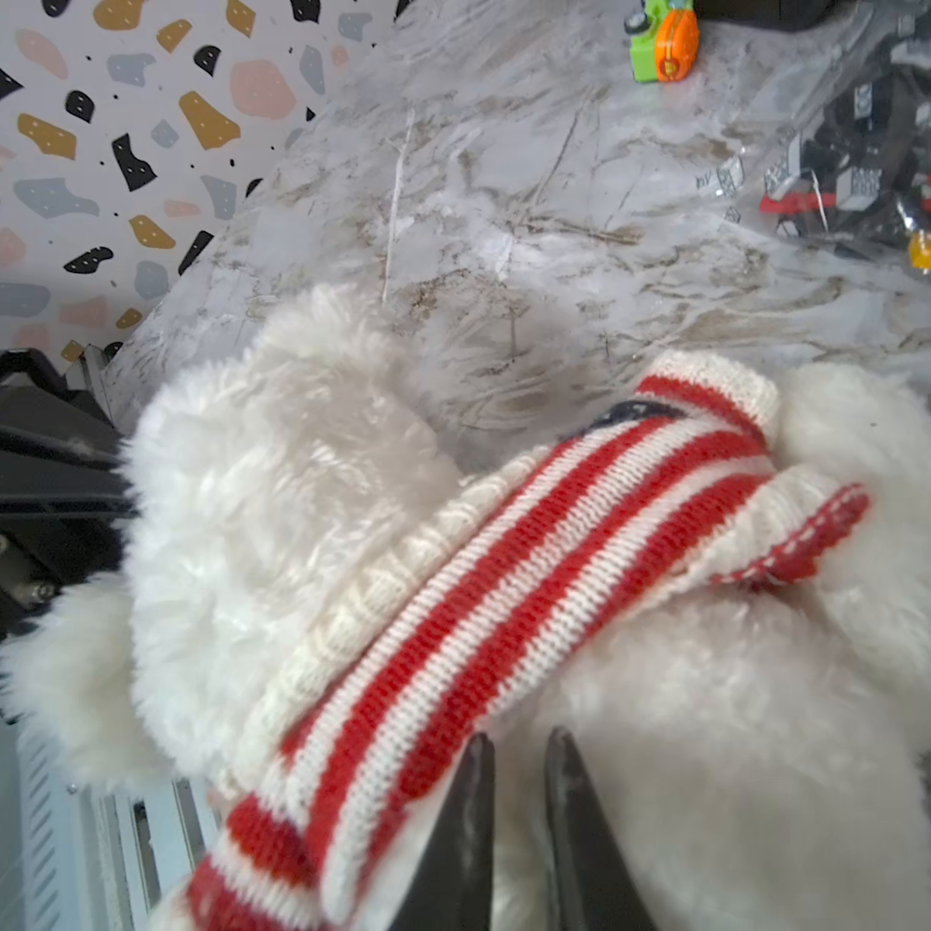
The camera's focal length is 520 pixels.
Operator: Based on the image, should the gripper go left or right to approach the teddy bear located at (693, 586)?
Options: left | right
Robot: right
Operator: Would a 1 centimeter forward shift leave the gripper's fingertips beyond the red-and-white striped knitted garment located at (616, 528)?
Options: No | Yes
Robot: No
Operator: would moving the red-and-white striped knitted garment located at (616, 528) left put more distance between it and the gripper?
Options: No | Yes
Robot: No
